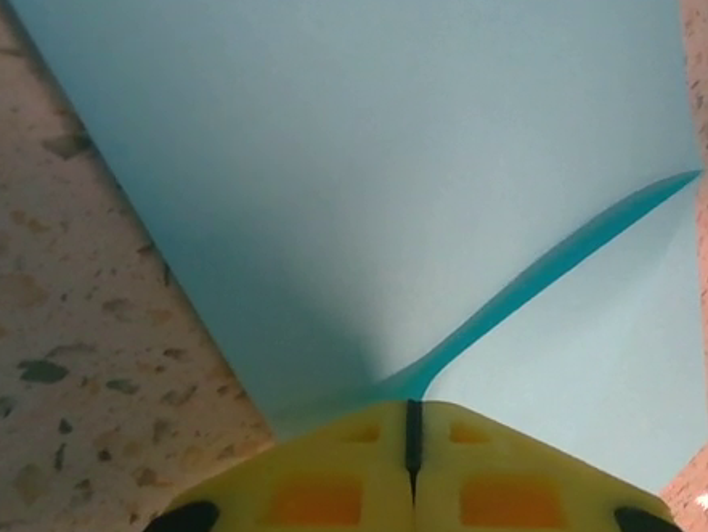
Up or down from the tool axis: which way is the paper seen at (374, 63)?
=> up
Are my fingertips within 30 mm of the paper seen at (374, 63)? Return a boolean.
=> false
